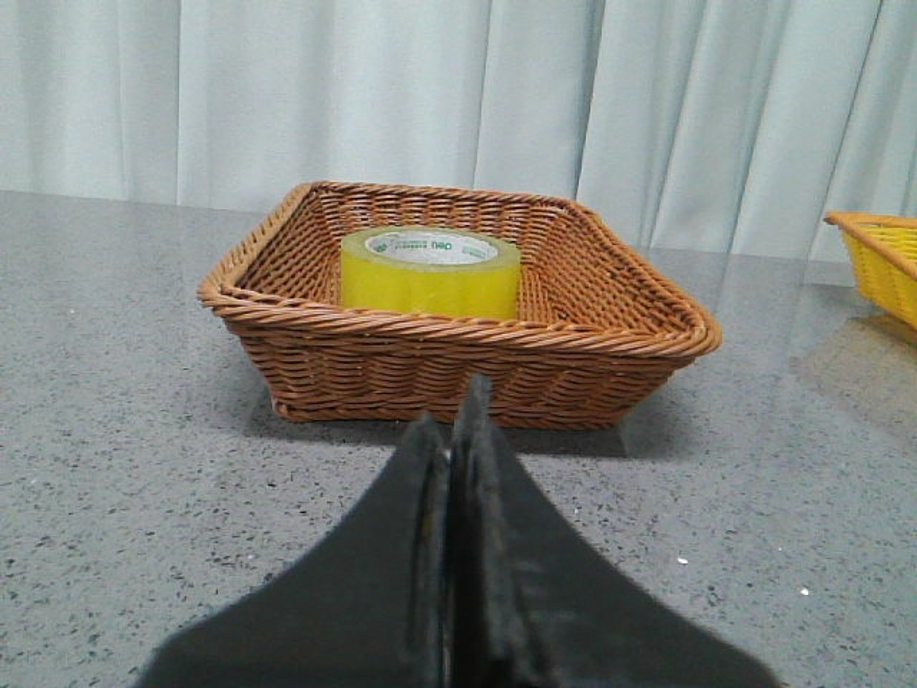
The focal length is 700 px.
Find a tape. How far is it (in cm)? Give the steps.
Pixel: (416, 268)
Opposite edges: (341, 263), (518, 277)
Span in the image = √((518 - 341)² + (277 - 263)²) = 178 px
Real span ≈ 10.4 cm
Distance from the camera = focal length × real span / span in the image = 700 × 10.4 / 178 = 40.9 cm
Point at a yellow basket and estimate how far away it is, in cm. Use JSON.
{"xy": [880, 242], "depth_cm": 56.2}
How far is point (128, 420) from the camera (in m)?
0.330
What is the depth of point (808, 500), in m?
0.319
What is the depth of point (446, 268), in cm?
38.6
